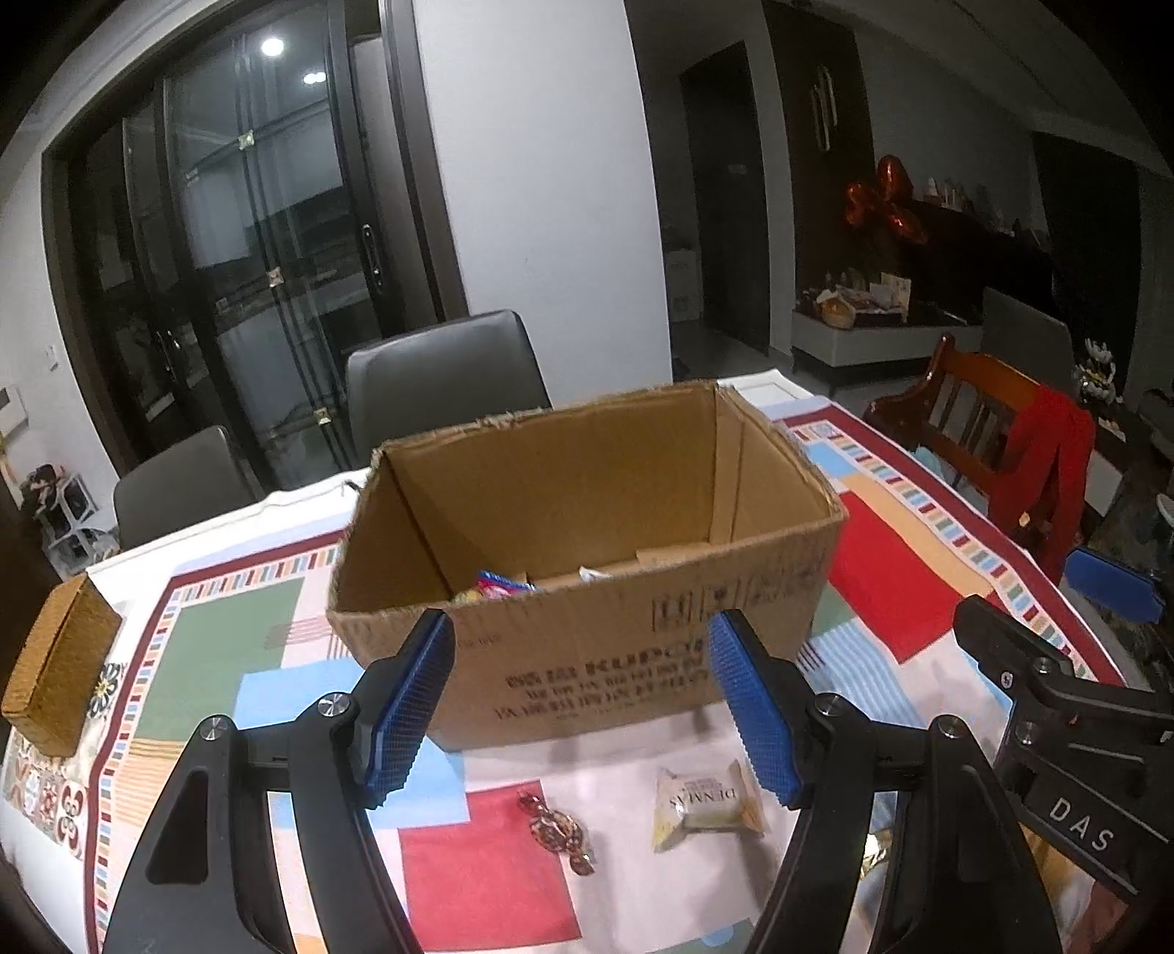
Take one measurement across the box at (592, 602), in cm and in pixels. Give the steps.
Physical size ≈ 19.8 cm
Opposite edges: (558, 410), (615, 725)
Size in pixels = √((615 − 558)² + (725 − 410)²) = 320 px
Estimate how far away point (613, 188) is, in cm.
106.1
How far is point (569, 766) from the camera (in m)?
0.241
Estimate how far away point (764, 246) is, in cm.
227.2
